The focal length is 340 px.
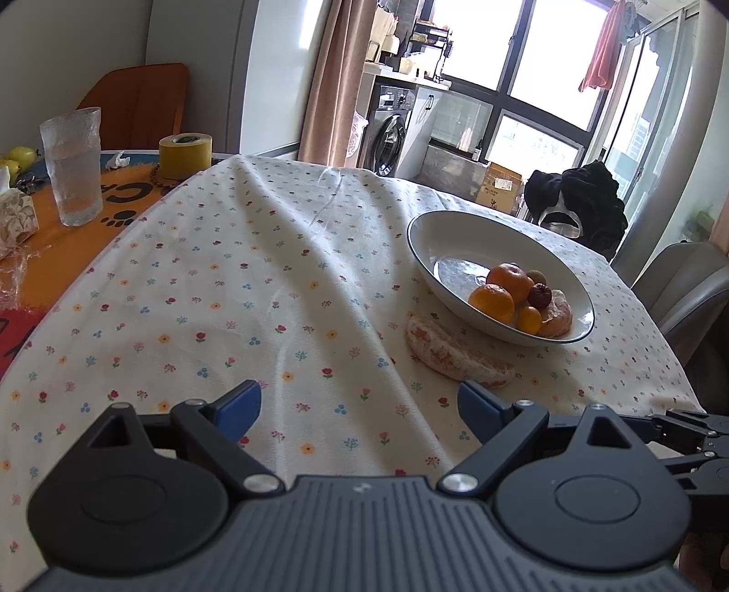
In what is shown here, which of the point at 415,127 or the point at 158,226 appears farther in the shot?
the point at 415,127

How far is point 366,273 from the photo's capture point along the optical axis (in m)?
0.31

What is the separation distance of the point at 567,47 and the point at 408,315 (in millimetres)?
2835

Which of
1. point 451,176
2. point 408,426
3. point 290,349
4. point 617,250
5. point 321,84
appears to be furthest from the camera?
point 451,176

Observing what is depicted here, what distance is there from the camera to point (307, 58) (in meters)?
0.90

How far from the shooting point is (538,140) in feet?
7.45

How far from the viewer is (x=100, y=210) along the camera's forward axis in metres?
0.30

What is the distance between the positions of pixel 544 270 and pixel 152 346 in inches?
15.33

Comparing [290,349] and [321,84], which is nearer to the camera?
[290,349]

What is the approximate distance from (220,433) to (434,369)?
0.18 meters

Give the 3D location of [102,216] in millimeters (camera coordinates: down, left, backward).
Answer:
(-102, 300, -301)

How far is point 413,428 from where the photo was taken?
0.626 feet

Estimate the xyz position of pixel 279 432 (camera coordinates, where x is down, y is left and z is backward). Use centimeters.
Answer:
(7.1, 4.5, -17.5)

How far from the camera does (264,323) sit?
0.23m

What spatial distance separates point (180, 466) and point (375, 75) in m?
1.66

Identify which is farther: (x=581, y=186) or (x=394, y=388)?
(x=581, y=186)

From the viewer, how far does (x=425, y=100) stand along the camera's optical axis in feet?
6.68

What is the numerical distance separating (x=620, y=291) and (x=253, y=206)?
55.0 cm

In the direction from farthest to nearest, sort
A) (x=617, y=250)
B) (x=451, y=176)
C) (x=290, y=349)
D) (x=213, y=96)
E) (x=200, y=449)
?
(x=451, y=176)
(x=617, y=250)
(x=213, y=96)
(x=290, y=349)
(x=200, y=449)

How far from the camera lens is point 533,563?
0.04 metres

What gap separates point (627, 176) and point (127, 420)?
2060 millimetres

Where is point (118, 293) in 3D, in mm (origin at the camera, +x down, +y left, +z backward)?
(-8, 191, -218)

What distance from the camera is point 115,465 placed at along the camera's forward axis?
0.05 metres
